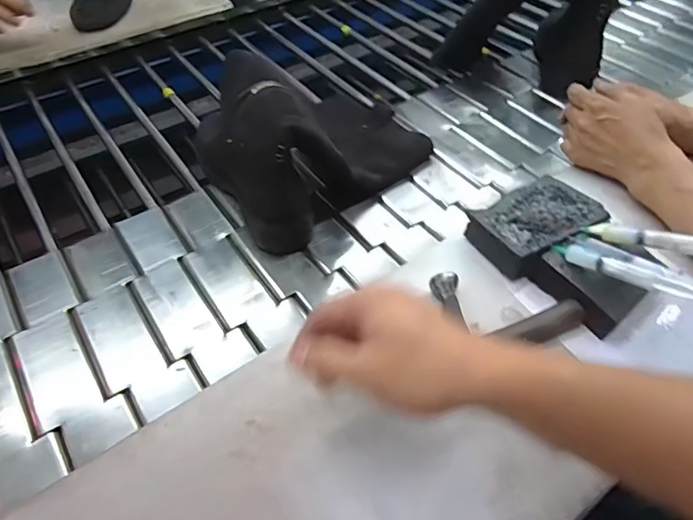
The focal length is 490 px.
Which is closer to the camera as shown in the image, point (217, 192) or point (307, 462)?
point (307, 462)

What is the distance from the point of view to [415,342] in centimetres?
30.7

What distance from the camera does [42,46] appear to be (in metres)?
0.83

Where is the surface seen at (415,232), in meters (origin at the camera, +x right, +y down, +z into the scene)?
(0.086, -0.034, 0.612)

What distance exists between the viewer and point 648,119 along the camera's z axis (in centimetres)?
55.4

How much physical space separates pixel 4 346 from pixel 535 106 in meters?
0.84

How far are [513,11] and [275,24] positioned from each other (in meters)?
0.49

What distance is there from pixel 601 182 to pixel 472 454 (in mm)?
390

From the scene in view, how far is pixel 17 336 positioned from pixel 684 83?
108.0 cm

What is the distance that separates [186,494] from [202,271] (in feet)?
0.87

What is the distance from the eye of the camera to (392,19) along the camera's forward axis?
1.02 m

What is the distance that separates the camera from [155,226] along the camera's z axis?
2.004 feet

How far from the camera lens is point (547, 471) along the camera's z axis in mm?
370

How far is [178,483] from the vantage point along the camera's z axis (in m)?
0.37

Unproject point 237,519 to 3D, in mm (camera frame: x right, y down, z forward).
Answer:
(-78, 187, 354)

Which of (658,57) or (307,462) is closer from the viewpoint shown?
(307,462)

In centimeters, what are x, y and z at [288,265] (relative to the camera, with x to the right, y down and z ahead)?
(-6.7, 0.6, 57.5)

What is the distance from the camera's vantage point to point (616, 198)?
1.907ft

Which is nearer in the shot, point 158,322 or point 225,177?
point 158,322

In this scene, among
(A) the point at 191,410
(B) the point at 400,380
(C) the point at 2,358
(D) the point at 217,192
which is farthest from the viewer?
(D) the point at 217,192

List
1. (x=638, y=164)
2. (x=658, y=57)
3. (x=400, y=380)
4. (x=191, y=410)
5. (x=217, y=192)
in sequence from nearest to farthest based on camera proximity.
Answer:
(x=400, y=380) → (x=191, y=410) → (x=638, y=164) → (x=217, y=192) → (x=658, y=57)

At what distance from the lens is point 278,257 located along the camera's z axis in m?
0.58

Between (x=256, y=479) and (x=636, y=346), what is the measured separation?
352 mm
